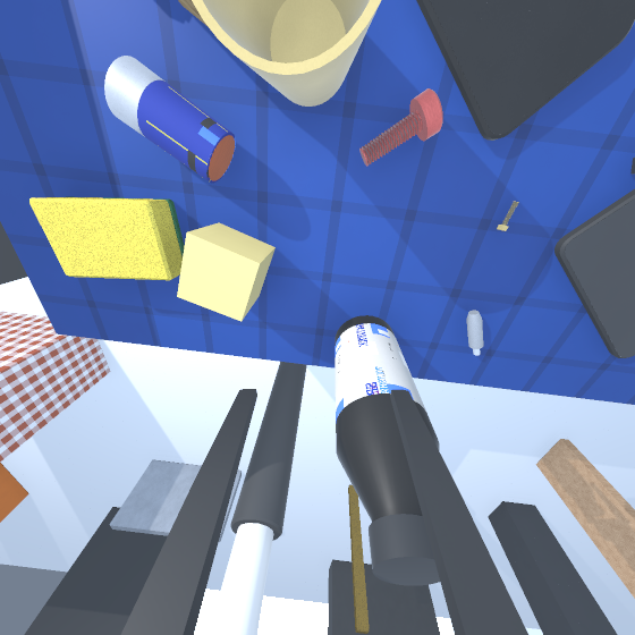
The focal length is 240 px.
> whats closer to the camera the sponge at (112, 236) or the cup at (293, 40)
The cup.
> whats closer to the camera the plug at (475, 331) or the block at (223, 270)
The block.
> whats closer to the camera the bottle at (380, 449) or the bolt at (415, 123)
The bottle.
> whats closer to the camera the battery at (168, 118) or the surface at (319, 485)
The battery at (168, 118).
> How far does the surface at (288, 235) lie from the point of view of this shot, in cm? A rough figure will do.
Roughly 19 centimetres.
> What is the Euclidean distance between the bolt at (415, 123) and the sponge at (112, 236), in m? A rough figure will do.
Roughly 0.21 metres.
